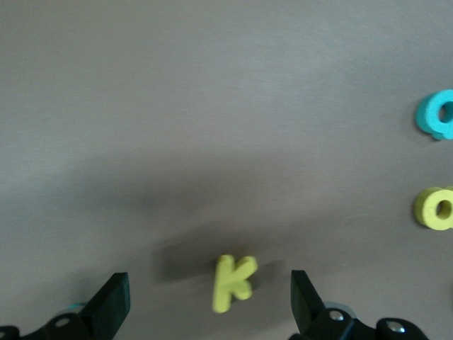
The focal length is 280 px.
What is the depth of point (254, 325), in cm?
17.2
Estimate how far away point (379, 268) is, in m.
0.17
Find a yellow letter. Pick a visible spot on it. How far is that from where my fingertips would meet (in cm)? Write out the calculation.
Where the fingertips would meet: pixel (211, 276), depth: about 16.4 cm
Yellow letter: pixel (231, 276), depth: about 15.9 cm
Ahead = object depth - fingertip depth = 15.9 - 16.4 = -0.5 cm
Right of the fingertips: about 1.2 cm
Down from the fingertips: about -0.2 cm
Straight-line distance = sqrt(ahead^2 + right^2 + down^2) = sqrt((-0.5)^2 + 1.2^2 + (-0.2)^2) = 1.3 cm
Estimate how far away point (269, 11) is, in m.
0.14
